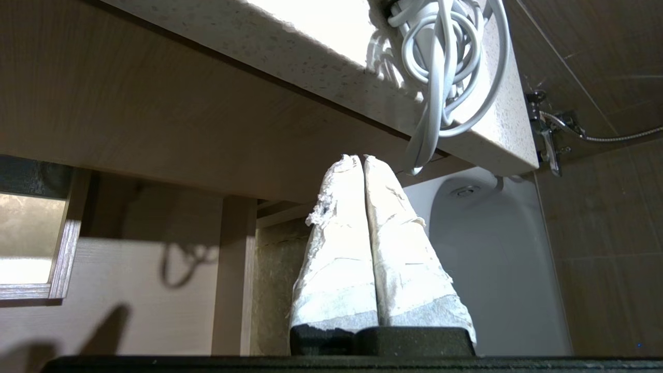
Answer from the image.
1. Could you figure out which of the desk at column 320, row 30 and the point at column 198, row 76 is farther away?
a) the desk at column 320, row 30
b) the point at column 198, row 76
b
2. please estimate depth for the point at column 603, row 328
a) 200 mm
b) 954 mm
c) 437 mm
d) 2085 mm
b
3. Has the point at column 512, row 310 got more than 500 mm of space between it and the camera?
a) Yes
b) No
a
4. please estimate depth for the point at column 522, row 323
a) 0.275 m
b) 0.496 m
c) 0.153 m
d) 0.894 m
d
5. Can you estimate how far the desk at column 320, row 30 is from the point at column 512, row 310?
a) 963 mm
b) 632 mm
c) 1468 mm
a
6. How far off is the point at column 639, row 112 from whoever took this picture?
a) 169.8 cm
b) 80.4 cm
b
